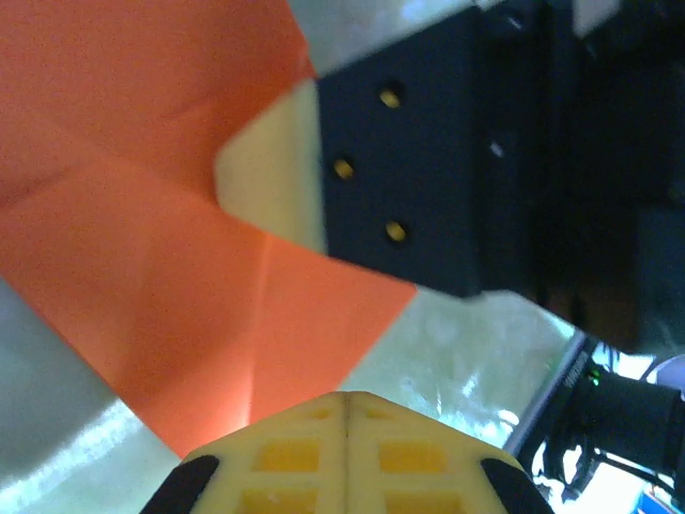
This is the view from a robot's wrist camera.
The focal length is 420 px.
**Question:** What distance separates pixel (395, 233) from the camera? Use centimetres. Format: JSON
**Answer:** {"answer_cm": 8.7}

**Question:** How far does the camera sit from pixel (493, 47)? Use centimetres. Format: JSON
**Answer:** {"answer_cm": 8.4}

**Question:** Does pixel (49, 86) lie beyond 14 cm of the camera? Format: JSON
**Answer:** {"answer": false}

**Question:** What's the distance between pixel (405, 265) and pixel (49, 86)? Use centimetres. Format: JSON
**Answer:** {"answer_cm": 8.2}

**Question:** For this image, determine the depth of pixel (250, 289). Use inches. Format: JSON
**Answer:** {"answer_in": 4.9}

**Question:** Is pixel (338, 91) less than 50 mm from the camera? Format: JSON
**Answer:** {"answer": false}

